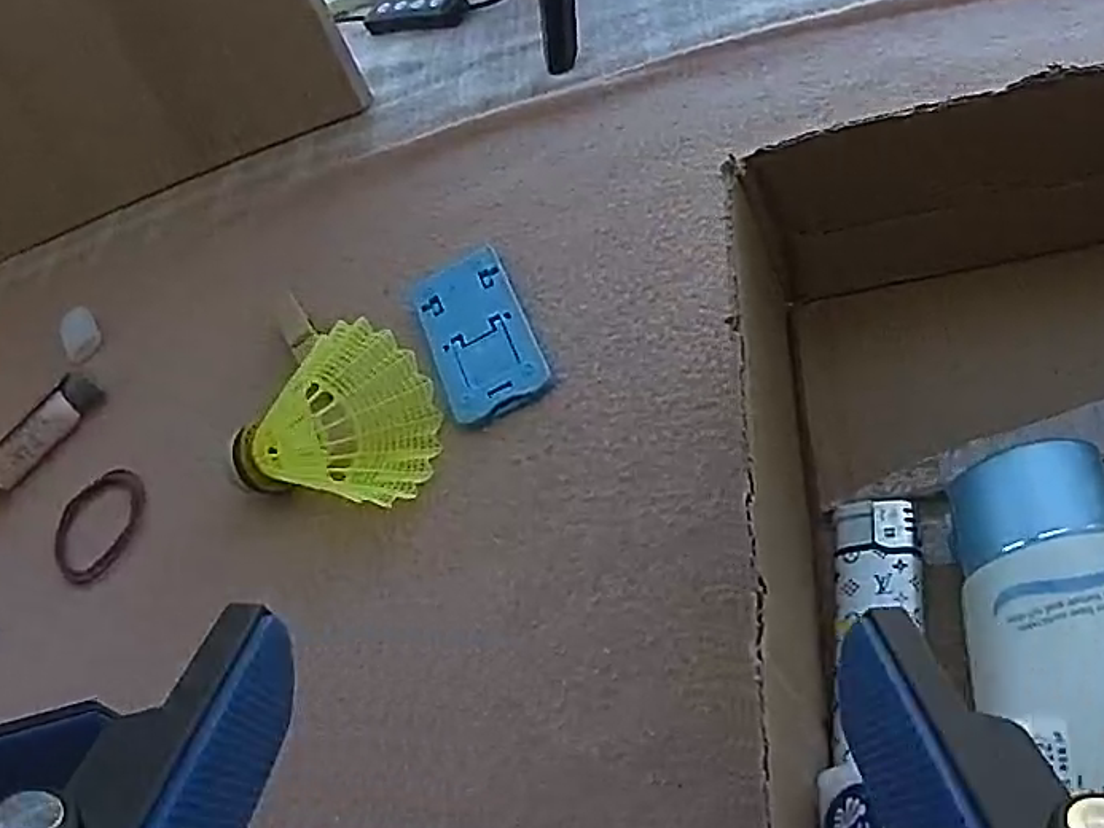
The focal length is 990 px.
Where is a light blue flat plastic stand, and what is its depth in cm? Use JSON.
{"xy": [481, 336], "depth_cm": 34.9}
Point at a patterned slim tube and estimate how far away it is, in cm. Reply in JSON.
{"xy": [876, 559], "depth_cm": 23.3}
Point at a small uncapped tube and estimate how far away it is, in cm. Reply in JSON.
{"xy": [32, 443], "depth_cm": 41.0}
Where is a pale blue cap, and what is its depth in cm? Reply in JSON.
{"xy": [1034, 497], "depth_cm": 20.9}
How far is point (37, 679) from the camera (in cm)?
33.4
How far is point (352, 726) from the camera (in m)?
0.275
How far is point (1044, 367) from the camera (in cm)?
25.8
